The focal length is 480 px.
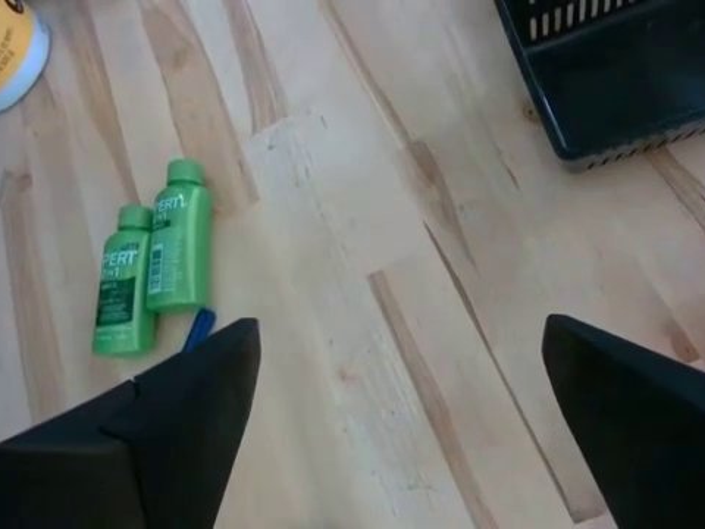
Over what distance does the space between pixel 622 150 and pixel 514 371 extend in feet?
0.387

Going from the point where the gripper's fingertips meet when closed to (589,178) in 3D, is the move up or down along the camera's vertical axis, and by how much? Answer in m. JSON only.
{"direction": "up", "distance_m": 0.064}

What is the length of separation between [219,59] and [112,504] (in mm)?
361

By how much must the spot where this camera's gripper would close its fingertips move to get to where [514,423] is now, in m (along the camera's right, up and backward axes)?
(0.066, -0.061, -0.126)

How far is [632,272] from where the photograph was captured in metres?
0.235

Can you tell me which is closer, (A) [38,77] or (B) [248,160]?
(B) [248,160]

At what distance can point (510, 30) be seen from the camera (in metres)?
0.238

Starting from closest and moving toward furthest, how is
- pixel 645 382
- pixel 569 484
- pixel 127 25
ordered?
pixel 645 382 → pixel 569 484 → pixel 127 25

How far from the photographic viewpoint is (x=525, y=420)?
234 mm

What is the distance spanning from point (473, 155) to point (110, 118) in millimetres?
286

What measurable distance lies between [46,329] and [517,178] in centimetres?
33.6

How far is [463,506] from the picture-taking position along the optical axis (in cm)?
23.3

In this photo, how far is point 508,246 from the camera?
0.258 meters

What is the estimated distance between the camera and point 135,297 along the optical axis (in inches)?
11.76

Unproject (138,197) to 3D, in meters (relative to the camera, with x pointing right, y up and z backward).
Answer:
(-0.154, 0.048, -0.351)

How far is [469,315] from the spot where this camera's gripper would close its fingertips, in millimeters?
155

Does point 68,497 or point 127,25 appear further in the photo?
point 127,25

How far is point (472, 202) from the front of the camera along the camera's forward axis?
0.888ft

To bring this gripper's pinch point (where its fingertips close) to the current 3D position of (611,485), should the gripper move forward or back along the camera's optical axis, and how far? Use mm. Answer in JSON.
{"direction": "back", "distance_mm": 19}

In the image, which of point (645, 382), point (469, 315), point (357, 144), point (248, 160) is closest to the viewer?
point (645, 382)

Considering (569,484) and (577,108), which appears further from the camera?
(577,108)

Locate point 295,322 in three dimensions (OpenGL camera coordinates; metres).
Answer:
(-0.033, -0.034, -0.287)

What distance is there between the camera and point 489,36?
0.293 metres

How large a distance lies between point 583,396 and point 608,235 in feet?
0.566

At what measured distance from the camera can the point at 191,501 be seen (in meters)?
0.077

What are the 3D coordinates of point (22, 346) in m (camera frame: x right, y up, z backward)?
(-0.237, -0.059, -0.351)

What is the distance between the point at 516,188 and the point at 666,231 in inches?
3.04
